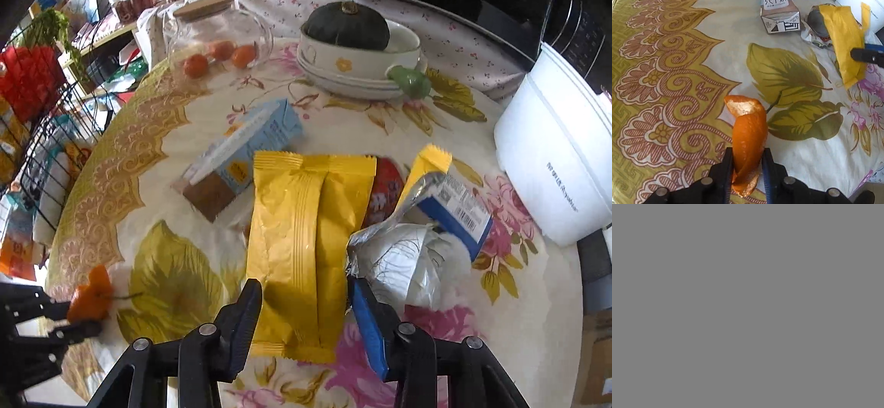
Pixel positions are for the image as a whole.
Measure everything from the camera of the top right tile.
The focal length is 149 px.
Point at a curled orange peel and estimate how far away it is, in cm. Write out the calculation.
Location: (749, 128)
Edge pixels: (732, 146), (765, 143)
Apparent span = sqrt((765 - 732)^2 + (146 - 143)^2) = 33 px
Actual span: about 2.4 cm
Depth = focal length * actual span / apparent span = 149 * 2.4 / 33 = 10.8 cm
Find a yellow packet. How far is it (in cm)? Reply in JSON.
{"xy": [844, 36], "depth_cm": 14.5}
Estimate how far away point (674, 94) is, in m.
0.128
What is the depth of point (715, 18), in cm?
16.6
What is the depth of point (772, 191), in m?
0.069
